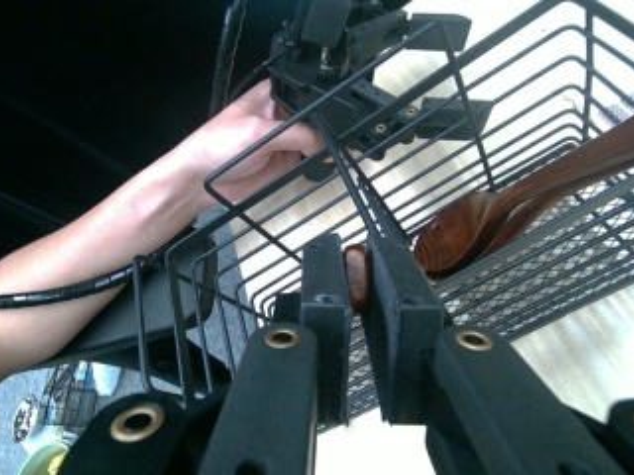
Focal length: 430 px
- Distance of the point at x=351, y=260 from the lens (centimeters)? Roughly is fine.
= 11
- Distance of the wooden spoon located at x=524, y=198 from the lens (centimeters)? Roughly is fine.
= 17
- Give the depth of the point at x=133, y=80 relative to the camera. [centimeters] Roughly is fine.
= 99
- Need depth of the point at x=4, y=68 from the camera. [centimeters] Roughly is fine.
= 89
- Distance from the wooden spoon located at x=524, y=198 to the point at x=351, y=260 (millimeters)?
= 94
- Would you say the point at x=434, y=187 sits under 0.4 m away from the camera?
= Yes
